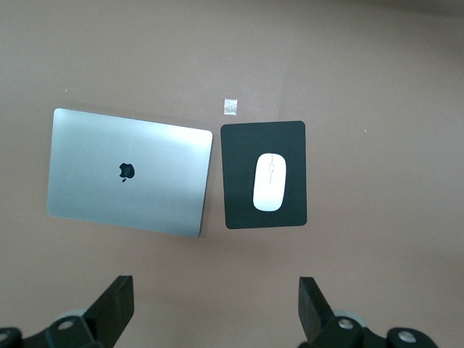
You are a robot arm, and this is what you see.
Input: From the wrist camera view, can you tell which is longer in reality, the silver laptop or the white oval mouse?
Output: The silver laptop.
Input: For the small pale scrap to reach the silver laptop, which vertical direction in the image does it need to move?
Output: Down.
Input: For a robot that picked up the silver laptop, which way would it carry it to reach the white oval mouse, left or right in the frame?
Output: Right.
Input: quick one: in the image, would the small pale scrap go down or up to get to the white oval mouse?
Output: Down.
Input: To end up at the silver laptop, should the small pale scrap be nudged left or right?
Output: Left.
